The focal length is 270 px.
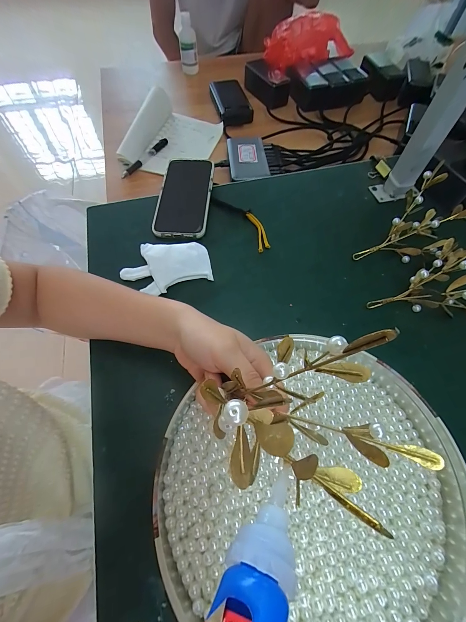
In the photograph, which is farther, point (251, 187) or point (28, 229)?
point (28, 229)

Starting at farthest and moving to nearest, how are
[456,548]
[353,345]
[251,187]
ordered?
[251,187] → [456,548] → [353,345]

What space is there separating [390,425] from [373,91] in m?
0.742

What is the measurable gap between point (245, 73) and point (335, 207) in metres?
0.498

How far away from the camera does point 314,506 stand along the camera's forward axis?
25.0 centimetres

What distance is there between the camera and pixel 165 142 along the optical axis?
1.830ft

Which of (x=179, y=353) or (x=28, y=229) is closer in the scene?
(x=179, y=353)

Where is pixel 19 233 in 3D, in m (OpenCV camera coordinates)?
(-0.465, -0.167, 0.585)

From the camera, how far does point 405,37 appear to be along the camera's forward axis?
0.661 m

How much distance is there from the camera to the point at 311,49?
2.240 ft

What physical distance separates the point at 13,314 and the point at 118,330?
0.124m

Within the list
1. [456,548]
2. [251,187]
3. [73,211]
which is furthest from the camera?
[73,211]

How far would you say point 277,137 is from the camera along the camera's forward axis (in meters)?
0.575

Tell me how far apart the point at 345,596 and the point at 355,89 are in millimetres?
875

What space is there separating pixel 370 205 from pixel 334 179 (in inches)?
3.13

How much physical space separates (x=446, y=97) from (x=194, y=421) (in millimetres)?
495

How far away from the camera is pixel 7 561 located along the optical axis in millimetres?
207

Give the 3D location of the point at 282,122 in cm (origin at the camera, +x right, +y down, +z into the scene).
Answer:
(11.2, -42.2, 60.3)

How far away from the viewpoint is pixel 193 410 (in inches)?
11.23

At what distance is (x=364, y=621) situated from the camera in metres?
0.213

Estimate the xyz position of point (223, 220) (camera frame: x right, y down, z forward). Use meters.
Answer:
(-0.015, -0.144, 0.429)

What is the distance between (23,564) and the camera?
8.65 inches

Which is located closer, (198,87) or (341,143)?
(341,143)
